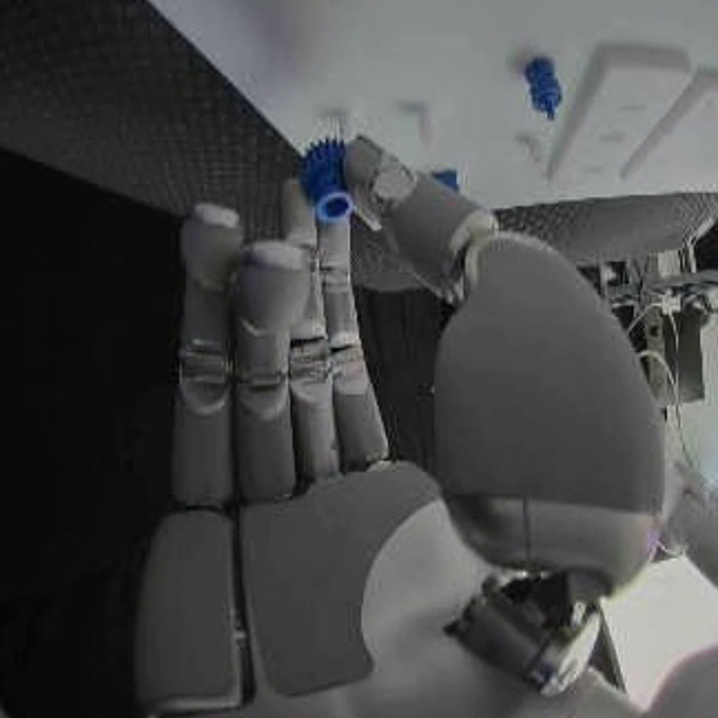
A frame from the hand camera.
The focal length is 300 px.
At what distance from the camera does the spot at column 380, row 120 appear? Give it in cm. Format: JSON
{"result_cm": 13.0}

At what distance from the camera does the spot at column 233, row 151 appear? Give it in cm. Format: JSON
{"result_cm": 15.5}

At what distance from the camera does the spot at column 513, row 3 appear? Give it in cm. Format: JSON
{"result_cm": 6.1}

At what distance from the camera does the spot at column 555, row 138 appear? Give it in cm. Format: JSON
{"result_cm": 13.1}

